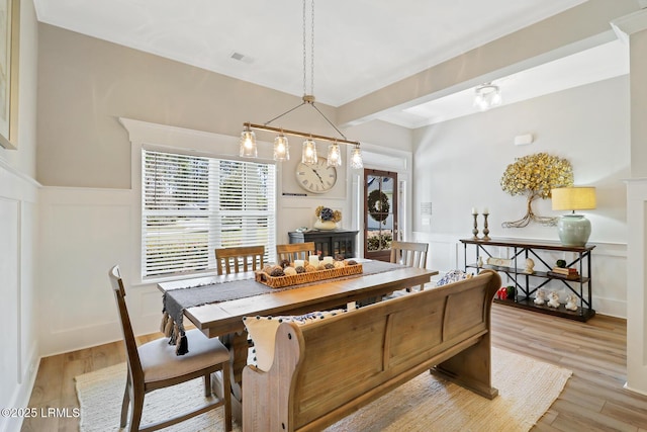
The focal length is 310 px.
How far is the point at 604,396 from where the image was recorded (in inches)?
88.1

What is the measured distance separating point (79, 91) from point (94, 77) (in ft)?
0.66

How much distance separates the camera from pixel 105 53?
3.08m

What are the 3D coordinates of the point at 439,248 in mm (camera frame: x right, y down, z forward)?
(2112, 590, 5715)

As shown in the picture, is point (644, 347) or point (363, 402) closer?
point (363, 402)

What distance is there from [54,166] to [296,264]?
7.88 feet

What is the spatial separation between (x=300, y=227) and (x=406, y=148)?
2887 mm

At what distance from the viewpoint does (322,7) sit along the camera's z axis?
2637 mm

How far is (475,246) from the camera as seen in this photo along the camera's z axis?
511cm

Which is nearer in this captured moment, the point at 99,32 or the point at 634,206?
the point at 634,206

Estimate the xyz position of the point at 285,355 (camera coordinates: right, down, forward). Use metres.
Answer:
(-0.15, 0.56, 1.25)

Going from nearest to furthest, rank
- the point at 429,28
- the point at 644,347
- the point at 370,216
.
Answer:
the point at 644,347
the point at 429,28
the point at 370,216

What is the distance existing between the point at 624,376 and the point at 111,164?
4849 millimetres

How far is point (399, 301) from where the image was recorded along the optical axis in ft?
5.23

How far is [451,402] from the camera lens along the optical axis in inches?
85.9

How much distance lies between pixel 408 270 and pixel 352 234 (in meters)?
1.72

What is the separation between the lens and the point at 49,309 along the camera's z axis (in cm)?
283

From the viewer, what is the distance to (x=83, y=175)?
2.97 m

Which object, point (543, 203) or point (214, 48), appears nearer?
point (214, 48)

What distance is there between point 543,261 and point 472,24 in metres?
3.21

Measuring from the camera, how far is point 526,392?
7.50ft

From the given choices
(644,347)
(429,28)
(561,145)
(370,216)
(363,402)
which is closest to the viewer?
(363,402)

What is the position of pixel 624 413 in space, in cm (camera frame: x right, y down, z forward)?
(198, 129, 206)
